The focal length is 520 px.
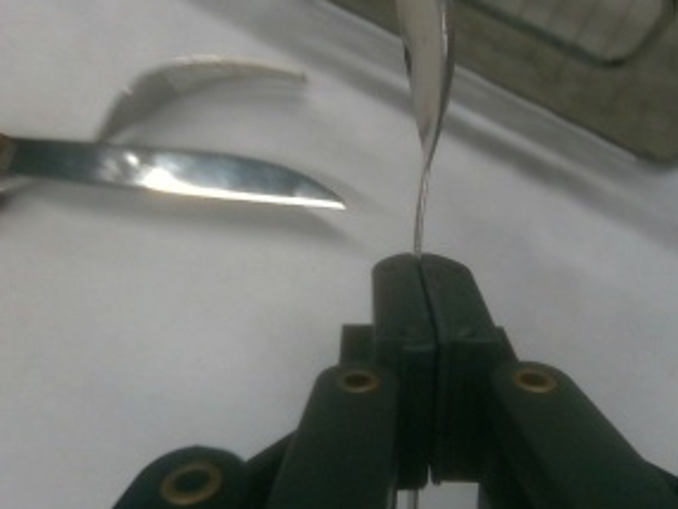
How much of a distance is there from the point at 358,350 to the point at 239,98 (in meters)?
0.120

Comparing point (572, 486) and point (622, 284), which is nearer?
point (572, 486)

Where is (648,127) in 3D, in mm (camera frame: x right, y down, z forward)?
(90, -37, 145)

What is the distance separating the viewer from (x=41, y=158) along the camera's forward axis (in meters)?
0.160

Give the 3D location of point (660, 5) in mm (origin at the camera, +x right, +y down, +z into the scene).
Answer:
(72, -56, 111)

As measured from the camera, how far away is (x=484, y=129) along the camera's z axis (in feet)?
0.550

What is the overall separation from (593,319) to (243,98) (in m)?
0.133

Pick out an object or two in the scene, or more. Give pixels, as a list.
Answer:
- metal utensil (427,82)

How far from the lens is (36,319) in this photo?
0.532ft

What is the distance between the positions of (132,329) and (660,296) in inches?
6.26

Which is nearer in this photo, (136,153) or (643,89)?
(643,89)

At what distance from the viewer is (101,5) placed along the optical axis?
0.193m

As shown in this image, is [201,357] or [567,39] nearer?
[567,39]

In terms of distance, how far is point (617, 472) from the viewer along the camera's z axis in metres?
0.052

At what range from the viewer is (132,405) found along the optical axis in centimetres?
15.3

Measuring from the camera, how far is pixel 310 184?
150 mm

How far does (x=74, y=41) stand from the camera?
18.9cm

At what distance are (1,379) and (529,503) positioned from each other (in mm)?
158
